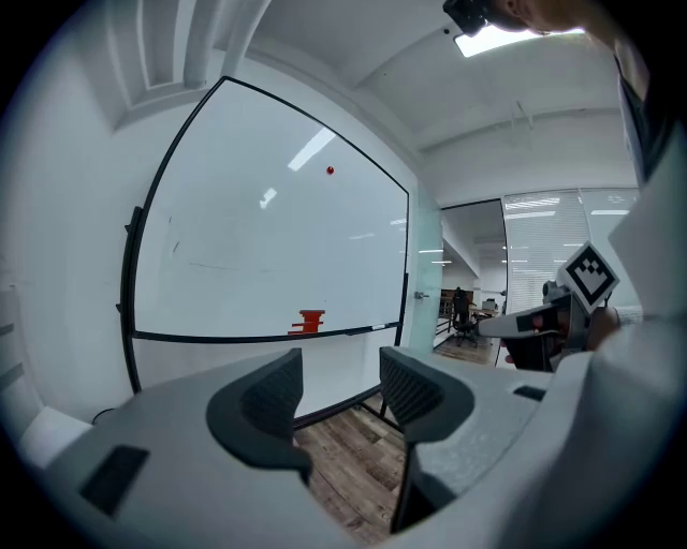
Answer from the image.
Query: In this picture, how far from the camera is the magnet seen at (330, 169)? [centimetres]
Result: around 60.6 cm
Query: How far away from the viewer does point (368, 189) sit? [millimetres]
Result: around 762 mm
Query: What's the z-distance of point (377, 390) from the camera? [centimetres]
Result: around 135.4 cm
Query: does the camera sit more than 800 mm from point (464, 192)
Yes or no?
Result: yes
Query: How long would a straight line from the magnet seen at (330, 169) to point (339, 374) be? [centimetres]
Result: around 125.3 cm
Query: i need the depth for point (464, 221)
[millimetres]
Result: around 2400 mm
